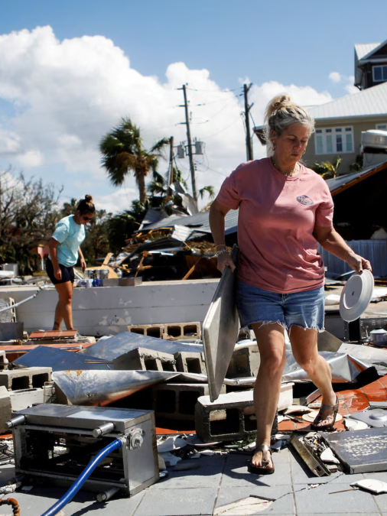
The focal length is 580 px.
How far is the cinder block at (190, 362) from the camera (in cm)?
468.0
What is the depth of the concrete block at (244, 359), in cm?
455.1
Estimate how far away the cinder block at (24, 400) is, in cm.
391.4
